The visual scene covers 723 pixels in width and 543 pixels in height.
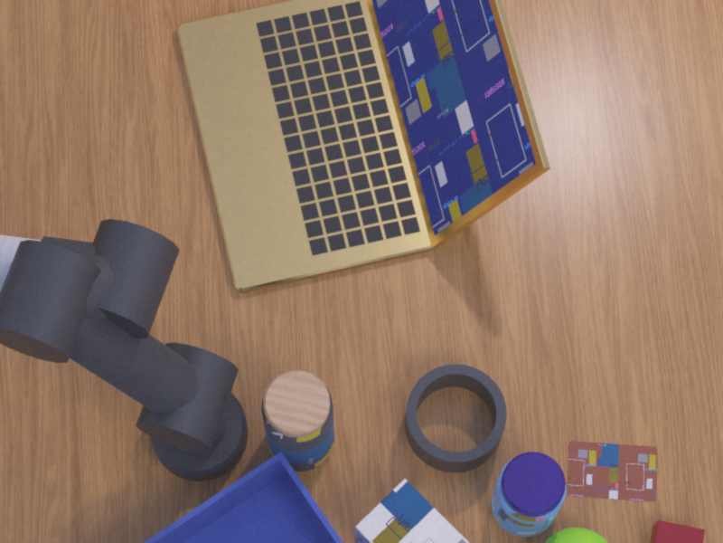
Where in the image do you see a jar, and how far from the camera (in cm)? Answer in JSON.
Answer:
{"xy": [299, 419], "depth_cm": 159.5}

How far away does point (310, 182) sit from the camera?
1812 mm

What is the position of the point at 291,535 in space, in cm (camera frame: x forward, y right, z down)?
(170.8, -6.7, 25.1)

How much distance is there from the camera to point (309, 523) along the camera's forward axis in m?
1.711

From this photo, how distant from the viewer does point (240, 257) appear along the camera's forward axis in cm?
178.7

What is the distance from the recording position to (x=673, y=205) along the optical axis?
1.819 metres

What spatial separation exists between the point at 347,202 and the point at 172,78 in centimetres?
23.2

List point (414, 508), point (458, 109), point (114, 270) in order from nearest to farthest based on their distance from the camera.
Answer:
1. point (114, 270)
2. point (414, 508)
3. point (458, 109)

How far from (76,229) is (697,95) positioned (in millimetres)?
652

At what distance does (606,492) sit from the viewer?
5.656 feet

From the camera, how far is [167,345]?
5.253ft

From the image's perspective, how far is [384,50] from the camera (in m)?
1.853

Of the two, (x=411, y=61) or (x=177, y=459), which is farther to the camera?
(x=411, y=61)

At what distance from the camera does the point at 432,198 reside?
1.789m

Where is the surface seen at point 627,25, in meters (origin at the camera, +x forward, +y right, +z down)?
(1.884, 0.280, -0.258)

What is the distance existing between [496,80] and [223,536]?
0.505 metres

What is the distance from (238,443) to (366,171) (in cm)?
31.3

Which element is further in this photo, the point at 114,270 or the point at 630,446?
the point at 630,446
